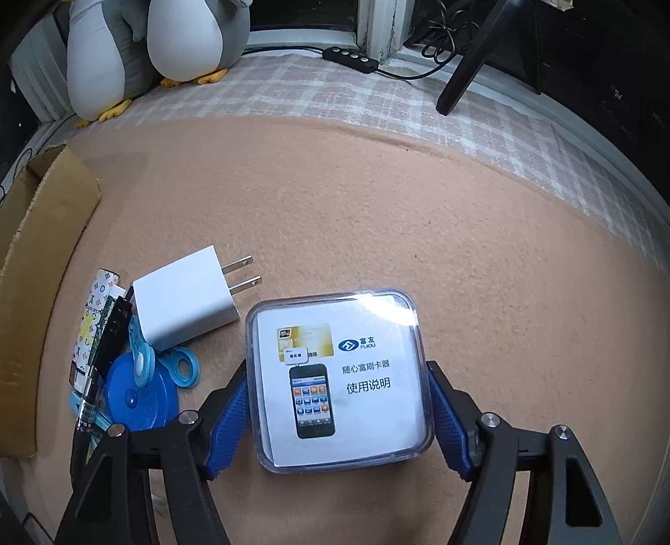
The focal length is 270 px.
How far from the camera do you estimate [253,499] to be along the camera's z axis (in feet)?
0.30

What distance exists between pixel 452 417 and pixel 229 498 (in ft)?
0.38

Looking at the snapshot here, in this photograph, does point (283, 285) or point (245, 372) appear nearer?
point (245, 372)

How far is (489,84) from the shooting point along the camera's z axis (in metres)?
0.23

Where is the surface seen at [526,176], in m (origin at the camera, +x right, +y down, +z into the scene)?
(0.161, -0.085, 0.177)

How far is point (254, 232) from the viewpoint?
148 mm

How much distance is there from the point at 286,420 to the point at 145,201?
0.18 metres

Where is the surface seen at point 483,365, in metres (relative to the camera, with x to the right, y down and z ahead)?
(0.078, 0.047, 0.120)

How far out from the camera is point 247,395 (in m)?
0.09

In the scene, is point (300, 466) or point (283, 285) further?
point (283, 285)

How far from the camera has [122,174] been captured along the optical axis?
176 millimetres

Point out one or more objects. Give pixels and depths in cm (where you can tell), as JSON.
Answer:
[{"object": "patterned tube", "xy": [93, 322]}, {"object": "blue round lid", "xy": [139, 397], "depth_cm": 9.8}, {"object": "white plug charger", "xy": [185, 300], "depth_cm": 10.5}, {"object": "clear plastic case", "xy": [337, 384]}, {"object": "black stand leg", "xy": [473, 59]}]

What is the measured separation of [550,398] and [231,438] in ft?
0.56

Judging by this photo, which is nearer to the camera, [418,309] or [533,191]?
[418,309]

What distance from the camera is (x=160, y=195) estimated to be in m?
0.16

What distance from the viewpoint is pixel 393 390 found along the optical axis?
9.1 centimetres

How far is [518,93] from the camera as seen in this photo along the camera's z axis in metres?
0.23

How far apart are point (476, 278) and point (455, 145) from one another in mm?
115
